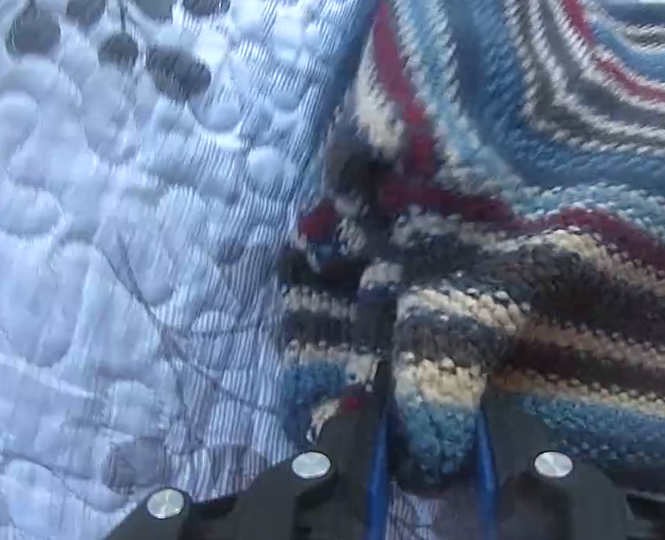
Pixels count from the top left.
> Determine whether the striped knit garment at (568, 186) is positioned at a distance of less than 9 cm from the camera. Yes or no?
no
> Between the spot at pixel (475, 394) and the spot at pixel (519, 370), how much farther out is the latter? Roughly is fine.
about 2 cm
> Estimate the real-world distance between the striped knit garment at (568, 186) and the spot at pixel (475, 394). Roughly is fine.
about 8 cm
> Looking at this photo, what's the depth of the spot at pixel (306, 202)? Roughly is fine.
about 18 cm
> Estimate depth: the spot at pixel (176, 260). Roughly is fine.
about 15 cm
